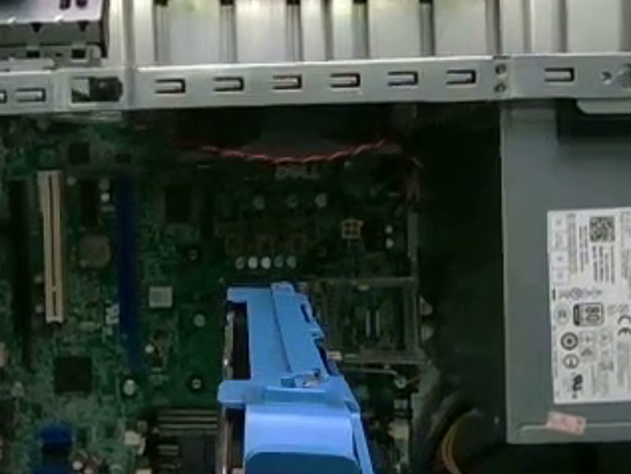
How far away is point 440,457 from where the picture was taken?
47.1 centimetres

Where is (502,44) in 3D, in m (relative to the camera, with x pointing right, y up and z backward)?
(0.112, 0.116, -0.477)

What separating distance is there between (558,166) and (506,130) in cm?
2.5

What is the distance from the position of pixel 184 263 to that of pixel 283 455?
1.101 feet

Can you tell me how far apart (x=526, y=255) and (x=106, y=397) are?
0.843 feet

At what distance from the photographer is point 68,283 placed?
44.4cm

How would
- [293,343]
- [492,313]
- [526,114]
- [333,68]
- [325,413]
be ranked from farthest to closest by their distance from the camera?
[492,313], [526,114], [333,68], [293,343], [325,413]

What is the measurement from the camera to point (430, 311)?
44.1cm

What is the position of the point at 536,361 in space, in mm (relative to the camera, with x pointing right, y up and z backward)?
(88, -49, -331)

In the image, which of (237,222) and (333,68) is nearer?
(333,68)

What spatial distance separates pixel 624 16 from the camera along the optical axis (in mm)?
483

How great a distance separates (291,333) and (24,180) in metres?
0.297

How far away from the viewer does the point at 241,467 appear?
0.130 metres

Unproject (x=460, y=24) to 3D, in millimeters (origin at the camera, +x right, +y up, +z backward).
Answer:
(87, 127, -474)

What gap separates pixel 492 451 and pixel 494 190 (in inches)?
8.50

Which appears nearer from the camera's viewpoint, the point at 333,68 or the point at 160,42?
the point at 333,68

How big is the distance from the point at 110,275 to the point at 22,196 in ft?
0.222

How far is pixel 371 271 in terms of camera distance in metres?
0.461

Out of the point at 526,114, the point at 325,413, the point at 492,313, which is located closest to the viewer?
the point at 325,413

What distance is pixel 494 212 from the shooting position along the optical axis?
0.333m

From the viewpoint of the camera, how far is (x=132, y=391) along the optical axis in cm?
45.5

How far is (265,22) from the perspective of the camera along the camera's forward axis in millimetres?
461

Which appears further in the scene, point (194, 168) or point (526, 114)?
point (194, 168)
